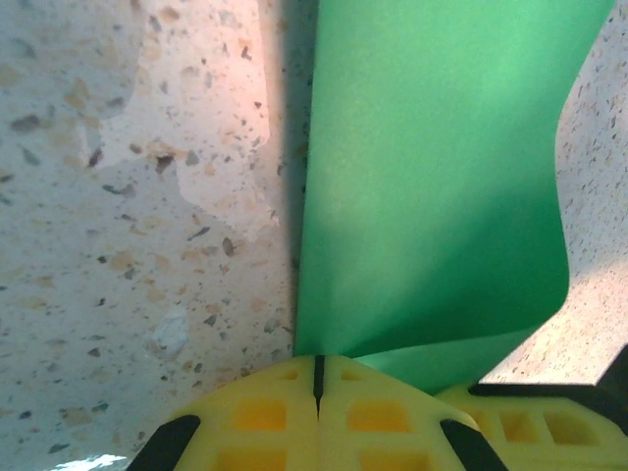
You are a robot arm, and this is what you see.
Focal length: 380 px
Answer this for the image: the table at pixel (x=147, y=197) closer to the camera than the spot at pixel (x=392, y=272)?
yes
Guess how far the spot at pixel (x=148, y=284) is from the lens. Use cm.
Close to 6.2 cm.
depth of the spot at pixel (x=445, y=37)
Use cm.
7.5 cm from the camera.
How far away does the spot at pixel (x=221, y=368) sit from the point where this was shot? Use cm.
The depth is 7.8 cm.
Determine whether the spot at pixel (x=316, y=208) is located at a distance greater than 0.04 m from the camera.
yes
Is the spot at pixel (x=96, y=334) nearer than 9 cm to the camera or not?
yes
